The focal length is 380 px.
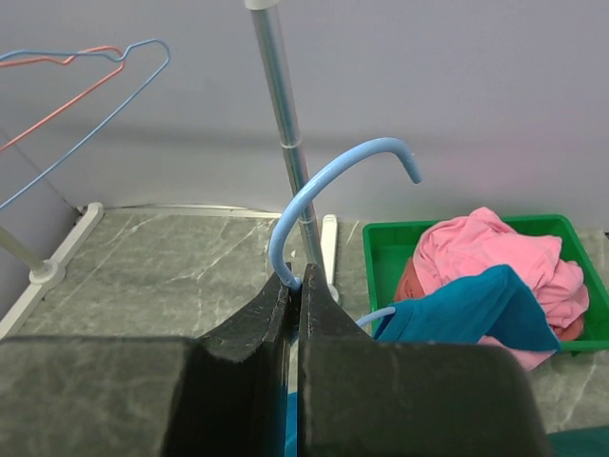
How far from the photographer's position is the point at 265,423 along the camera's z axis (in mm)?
65

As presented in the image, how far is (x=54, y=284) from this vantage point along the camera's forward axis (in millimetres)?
753

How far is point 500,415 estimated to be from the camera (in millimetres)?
30

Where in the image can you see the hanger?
(314, 178)

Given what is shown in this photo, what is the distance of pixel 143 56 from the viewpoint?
0.578 m

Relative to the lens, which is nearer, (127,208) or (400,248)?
(400,248)

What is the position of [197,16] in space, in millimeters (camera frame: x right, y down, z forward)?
(-161, -295, 521)

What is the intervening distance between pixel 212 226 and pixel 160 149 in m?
0.191

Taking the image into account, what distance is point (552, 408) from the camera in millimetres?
544

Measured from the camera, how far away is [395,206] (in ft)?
2.468

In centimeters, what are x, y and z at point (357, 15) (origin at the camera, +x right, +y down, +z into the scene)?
(5.9, -27.4, 48.2)

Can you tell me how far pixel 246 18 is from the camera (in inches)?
20.26

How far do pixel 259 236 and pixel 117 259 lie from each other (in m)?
0.302

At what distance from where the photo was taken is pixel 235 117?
65.4 cm

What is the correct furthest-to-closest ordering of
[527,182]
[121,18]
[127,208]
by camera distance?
[127,208] > [527,182] > [121,18]

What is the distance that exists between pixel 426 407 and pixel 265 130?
0.671 m

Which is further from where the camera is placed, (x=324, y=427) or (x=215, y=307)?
(x=215, y=307)

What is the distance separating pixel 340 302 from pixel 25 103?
2.222 ft
